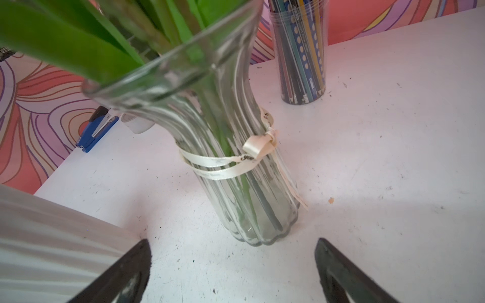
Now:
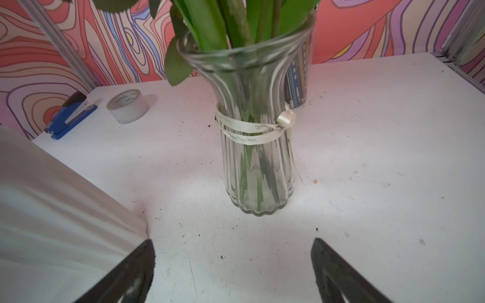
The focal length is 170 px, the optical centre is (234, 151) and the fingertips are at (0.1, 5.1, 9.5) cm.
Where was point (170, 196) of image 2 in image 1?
[170, 213]
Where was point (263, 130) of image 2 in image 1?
[224, 163]
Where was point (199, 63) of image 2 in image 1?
[115, 101]
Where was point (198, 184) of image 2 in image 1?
[197, 200]
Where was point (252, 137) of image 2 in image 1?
[215, 172]
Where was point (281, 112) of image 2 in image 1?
[250, 136]
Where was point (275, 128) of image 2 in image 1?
[241, 160]
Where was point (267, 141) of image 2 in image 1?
[238, 174]
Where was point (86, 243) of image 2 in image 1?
[71, 277]
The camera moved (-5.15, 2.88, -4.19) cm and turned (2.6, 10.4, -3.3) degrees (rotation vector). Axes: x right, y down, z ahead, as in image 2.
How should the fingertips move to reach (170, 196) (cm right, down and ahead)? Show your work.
Match in image 1: (170, 213)
Lens distortion: small
Corrected for the turn = (170, 213) rotated by (-2.6, -10.4, 3.3) degrees = (126, 223)
Shift in x = 126 - 170 = -44 px
Pixels from centre = 126 - 234 = -108 px
Depth = (focal length * move right - pixels from centre * move ahead) / shift = (170 * (-5.15) - (-108) * (-4.19)) / (-44) = (-875.5 - 452.52) / (-44) = -1328.02 / (-44) = 30.2 cm
Right of the camera: about -11.3 cm
Down from the camera: about 7.6 cm
Offset = (right, down, depth) - fingertips = (-11.3, 7.6, 30.2) - (0.1, 5.1, 9.5) = (-11.4, 2.5, 20.7) cm
Would closing now pinch that exact spot? no
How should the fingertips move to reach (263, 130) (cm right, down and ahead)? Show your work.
Match in image 1: (224, 163)
Lens distortion: small
Corrected for the turn = (224, 163) rotated by (-2.6, -10.4, 3.3) degrees = (191, 170)
Shift in x = 191 - 263 = -72 px
Pixels from centre = 191 - 234 = -43 px
Depth = (focal length * move right - pixels from centre * move ahead) / shift = (170 * (-5.15) - (-43) * (-4.19)) / (-72) = (-875.5 - 180.17) / (-72) = -1055.67 / (-72) = 14.7 cm
Right of the camera = (x - centre x) * depth / focal length = (263 - 234) * 14.7 / 170 = 2.5 cm
Down from the camera = (y - centre y) * depth / focal length = (130 - 151) * 14.7 / 170 = -1.8 cm
Offset = (right, down, depth) - fingertips = (2.5, -1.8, 14.7) - (0.1, 5.1, 9.5) = (2.4, -6.9, 5.2) cm
Would closing now pinch that exact spot? no
